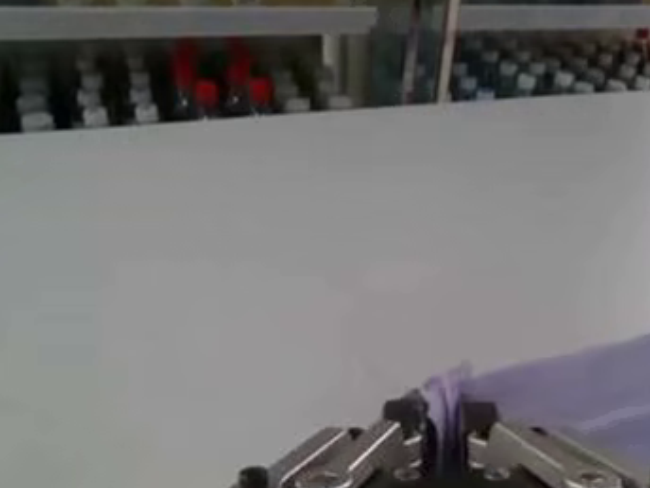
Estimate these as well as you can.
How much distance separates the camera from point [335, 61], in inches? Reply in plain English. Looking through the camera, point [335, 61] is about 42.8 in away.
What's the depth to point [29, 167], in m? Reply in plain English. The depth of point [29, 167] is 0.350 m.
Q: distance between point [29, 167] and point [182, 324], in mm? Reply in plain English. The vector from point [29, 167] to point [182, 324] has a length of 153 mm.
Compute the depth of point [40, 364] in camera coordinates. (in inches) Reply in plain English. Looking through the camera, point [40, 364] is about 9.4 in away.
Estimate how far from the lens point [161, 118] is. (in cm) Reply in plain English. The range from the camera to point [161, 118] is 94.1 cm.
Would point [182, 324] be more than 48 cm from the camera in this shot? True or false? false
